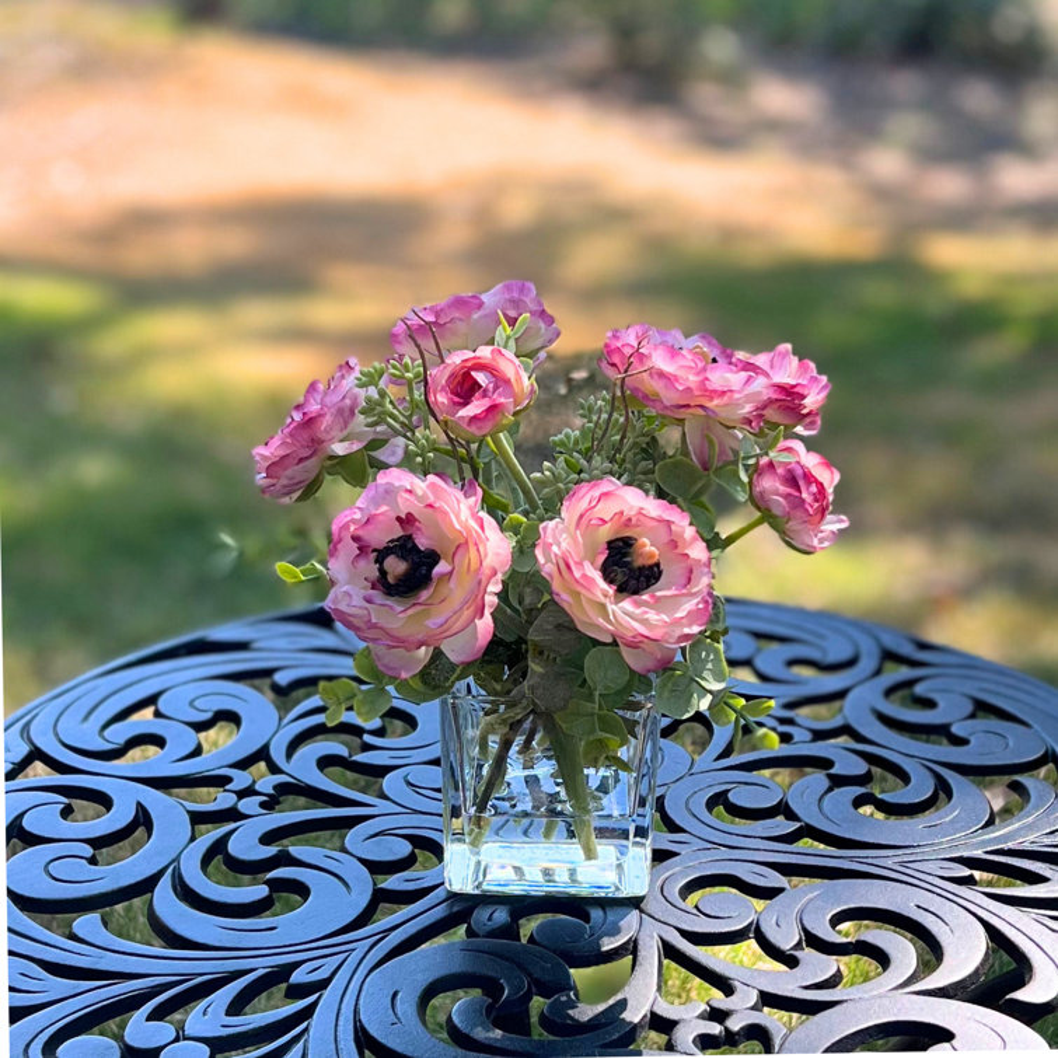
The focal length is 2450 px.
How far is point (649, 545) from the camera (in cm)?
111.6
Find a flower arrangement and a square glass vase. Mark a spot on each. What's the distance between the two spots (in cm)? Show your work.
Flower arrangement: pixel (557, 530), depth ≈ 111.4 cm
Square glass vase: pixel (538, 809), depth ≈ 123.8 cm
Offset in the image plane ≈ 14.1 cm
Depth offset = 123.8 - 111.4 = 12.4 cm
Distance = √(offset in the image plane² + depth offset²) = √(14.1² + 12.4²) = 18.8 cm
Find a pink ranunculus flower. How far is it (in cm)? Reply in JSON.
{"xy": [418, 571], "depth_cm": 111.4}
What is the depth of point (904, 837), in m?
1.342
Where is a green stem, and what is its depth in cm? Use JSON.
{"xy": [572, 782], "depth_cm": 121.2}
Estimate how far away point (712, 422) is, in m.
1.164
